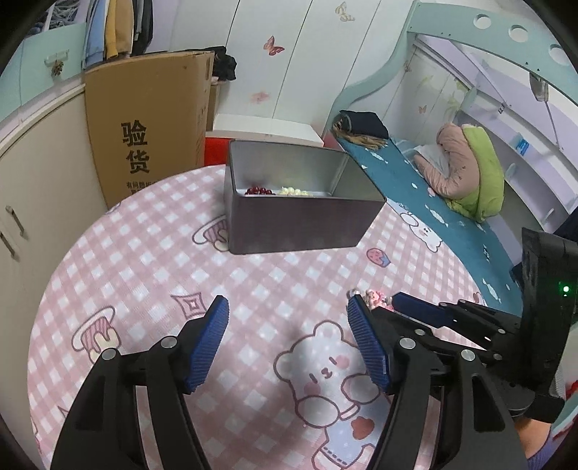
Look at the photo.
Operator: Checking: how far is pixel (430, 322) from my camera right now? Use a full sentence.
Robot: By my estimate, pixel (430, 322) is 15.6 centimeters from the camera.
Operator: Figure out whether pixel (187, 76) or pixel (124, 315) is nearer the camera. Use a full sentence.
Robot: The nearer to the camera, of pixel (124, 315) and pixel (187, 76), is pixel (124, 315).
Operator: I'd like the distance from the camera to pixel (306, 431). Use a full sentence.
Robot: By my estimate, pixel (306, 431) is 11.6 centimeters from the camera.
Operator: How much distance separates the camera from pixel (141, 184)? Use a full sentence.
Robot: In this image, the depth of pixel (141, 184) is roughly 74.3 centimeters.
